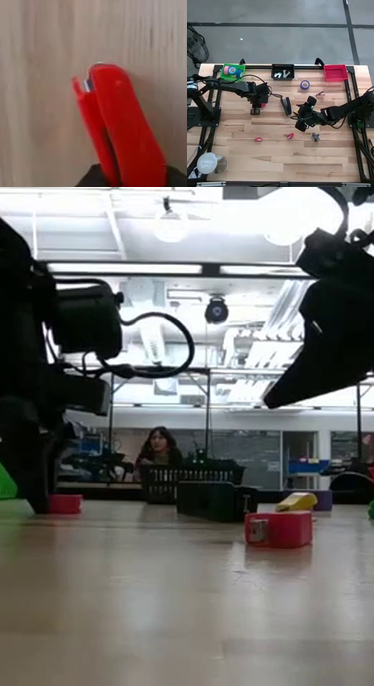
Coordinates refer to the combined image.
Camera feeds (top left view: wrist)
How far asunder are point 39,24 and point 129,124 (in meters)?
0.036

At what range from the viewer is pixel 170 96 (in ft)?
0.326

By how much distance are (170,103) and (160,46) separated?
1.6 cm

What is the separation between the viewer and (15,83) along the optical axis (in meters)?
0.100

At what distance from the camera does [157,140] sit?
10.0cm

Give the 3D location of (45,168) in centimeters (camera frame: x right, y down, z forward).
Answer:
(-1.4, 2.1, 10.2)

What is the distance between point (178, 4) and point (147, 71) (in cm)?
1.9

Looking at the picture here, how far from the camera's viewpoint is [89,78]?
0.309ft

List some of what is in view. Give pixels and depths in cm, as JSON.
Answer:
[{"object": "small red stapler", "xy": [121, 134], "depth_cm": 8.9}]

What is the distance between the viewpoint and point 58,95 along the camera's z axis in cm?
10.0

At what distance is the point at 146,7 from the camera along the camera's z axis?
98 mm

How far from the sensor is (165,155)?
10.1 cm

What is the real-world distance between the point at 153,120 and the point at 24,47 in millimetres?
41

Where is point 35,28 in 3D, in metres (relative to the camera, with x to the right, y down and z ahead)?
(-0.015, -0.017, 0.099)

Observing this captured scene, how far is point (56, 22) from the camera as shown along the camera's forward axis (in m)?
0.099
